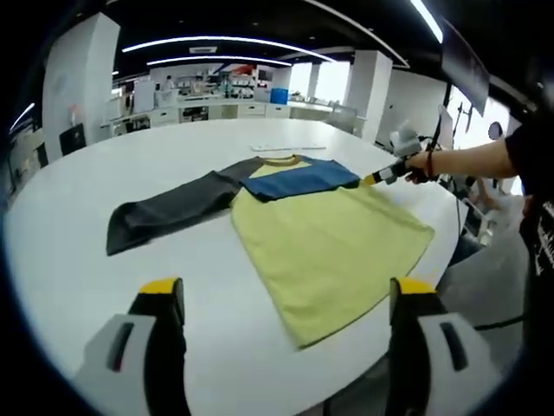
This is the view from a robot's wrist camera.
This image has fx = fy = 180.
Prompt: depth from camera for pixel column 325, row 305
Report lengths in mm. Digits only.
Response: 183

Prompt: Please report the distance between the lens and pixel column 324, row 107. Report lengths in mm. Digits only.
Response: 3399

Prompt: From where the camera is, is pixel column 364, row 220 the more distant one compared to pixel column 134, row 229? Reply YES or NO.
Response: YES

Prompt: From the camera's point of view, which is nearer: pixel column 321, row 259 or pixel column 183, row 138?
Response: pixel column 321, row 259

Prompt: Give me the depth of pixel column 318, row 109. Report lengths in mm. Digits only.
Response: 2899

